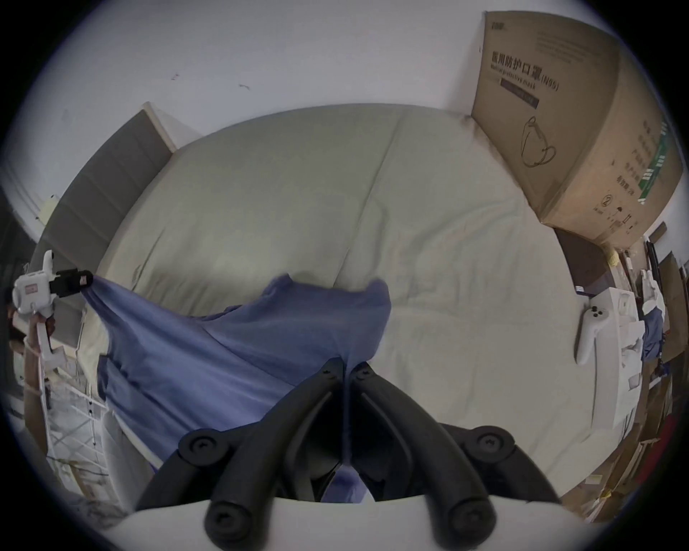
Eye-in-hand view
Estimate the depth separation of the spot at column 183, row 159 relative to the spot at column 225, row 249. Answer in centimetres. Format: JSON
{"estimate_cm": 28.6}

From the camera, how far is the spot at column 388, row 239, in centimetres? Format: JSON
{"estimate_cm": 30.2}

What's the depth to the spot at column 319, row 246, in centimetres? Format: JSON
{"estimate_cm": 30.9}

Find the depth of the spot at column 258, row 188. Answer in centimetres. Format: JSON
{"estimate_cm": 39.7}

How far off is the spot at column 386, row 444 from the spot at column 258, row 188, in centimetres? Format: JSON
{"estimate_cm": 47.2}

